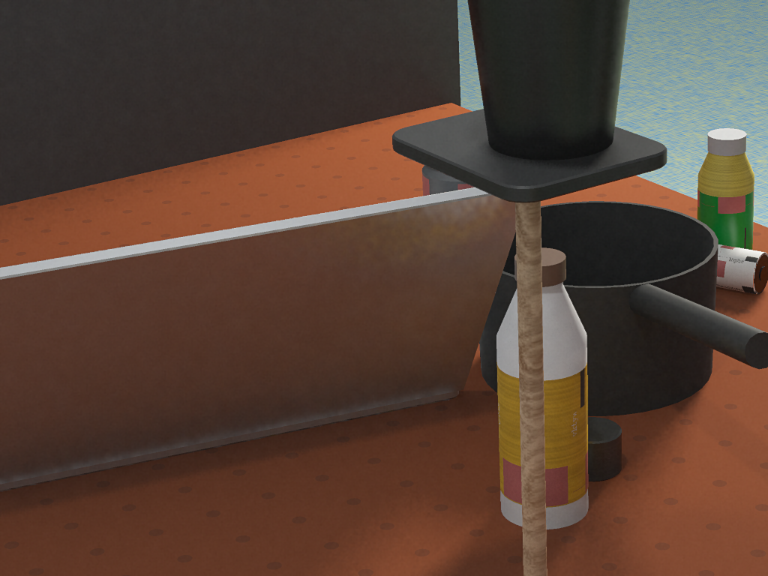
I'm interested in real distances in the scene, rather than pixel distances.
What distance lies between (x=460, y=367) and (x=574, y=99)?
0.45m

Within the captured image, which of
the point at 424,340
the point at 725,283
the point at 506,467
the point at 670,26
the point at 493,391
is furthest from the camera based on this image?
the point at 670,26

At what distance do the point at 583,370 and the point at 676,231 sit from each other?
287 mm

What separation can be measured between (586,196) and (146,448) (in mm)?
594

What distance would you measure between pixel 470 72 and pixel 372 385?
10.190ft

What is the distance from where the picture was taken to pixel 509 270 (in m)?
1.41

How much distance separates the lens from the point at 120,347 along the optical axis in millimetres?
1152

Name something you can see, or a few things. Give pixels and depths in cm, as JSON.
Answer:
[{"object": "pot", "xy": [639, 313], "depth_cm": 125.5}, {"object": "laptop", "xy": [243, 332], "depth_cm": 118.3}]

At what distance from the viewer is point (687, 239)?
1.38 metres

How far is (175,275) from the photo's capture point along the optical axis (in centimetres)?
111.1

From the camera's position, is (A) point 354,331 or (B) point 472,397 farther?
(B) point 472,397

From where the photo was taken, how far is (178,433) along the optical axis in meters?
1.25

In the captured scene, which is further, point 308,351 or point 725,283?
point 725,283

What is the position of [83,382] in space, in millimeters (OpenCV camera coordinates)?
(-183, 58, 1170)

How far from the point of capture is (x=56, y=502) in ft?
4.00

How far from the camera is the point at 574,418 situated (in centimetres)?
113.7

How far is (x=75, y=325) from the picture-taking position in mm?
1118

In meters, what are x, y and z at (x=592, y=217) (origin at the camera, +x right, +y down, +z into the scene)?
(0.154, -0.052, 1.418)
